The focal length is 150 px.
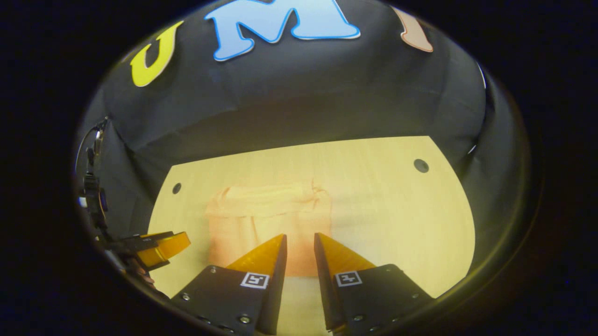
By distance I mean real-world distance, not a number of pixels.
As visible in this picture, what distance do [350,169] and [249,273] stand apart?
0.379 m

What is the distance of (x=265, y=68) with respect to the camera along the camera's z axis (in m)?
0.271

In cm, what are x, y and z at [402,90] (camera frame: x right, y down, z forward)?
(29.9, -26.7, 29.5)

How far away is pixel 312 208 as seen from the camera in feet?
1.087

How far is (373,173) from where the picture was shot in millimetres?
374

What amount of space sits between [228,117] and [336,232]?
1.454ft

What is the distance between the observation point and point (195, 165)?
0.514m

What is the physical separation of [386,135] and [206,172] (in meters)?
0.661

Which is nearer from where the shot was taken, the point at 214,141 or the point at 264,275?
the point at 264,275

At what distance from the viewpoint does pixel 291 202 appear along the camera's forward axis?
0.348 meters

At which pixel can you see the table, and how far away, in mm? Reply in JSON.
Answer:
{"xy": [397, 210], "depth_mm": 289}

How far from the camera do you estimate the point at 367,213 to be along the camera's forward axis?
30.2cm

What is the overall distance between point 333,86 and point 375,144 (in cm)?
25.6

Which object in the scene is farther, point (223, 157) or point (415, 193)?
point (223, 157)

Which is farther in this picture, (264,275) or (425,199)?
(425,199)

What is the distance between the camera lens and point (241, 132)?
17.05 inches

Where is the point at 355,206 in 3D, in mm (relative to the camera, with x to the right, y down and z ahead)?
(129, 90, 321)

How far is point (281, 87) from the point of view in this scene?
31.7cm
